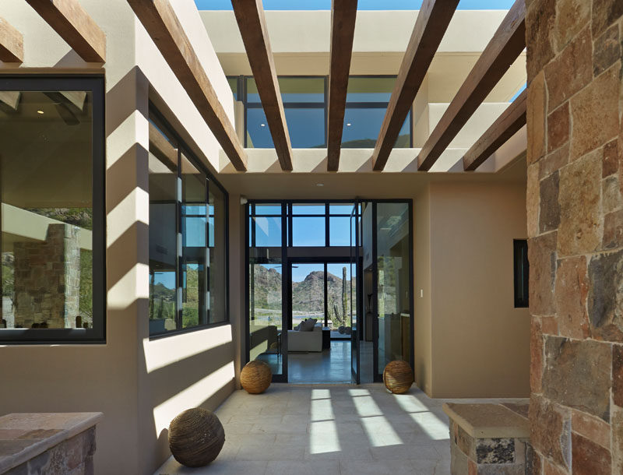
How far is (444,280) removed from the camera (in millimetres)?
6449

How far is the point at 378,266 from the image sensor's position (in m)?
7.57

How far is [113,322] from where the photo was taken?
11.1ft

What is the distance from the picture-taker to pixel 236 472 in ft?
12.2

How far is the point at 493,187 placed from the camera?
650 cm

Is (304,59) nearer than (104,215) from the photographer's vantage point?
No

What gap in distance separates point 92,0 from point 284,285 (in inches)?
193

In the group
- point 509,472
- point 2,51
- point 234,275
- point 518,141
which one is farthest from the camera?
point 234,275

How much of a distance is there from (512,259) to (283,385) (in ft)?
12.0

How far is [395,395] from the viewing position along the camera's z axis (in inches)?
253

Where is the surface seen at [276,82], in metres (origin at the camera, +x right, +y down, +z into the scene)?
(-0.26, -1.15, 3.62)

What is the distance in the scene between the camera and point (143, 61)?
12.1 ft

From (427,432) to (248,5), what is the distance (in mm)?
4066

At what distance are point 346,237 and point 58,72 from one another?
22.5ft

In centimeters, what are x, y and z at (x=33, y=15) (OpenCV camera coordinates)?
(-201, -160, 352)

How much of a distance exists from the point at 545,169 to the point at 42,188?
338 centimetres

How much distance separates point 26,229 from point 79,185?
0.49 meters

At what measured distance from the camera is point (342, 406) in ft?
19.2

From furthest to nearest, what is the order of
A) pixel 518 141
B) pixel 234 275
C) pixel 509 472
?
pixel 234 275
pixel 518 141
pixel 509 472

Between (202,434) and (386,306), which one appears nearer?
(202,434)

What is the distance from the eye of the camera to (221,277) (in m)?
6.78

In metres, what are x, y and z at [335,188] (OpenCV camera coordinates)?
(0.33, -0.68, 6.71)

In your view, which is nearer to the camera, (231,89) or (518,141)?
(518,141)
